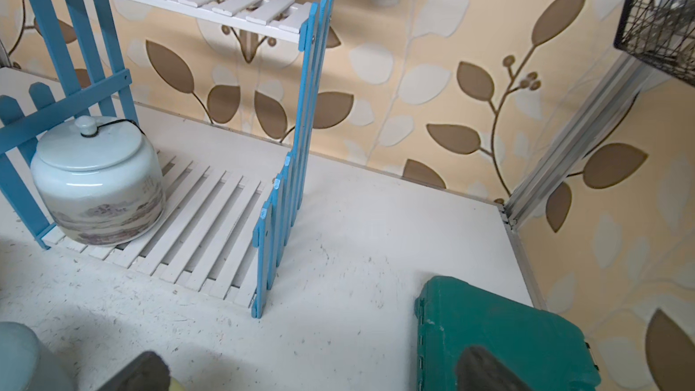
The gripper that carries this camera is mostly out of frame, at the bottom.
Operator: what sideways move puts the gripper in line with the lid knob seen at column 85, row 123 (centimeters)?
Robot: 24.2 centimeters left or so.
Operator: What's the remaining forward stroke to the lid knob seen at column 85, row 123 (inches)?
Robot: Roughly 10.1 inches ahead of the tips.
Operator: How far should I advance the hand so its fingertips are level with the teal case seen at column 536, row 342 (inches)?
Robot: About 6.9 inches.
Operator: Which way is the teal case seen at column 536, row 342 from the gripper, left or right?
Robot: That's right.
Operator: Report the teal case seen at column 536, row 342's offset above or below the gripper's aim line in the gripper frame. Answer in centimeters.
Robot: It's 20.2 centimeters down.
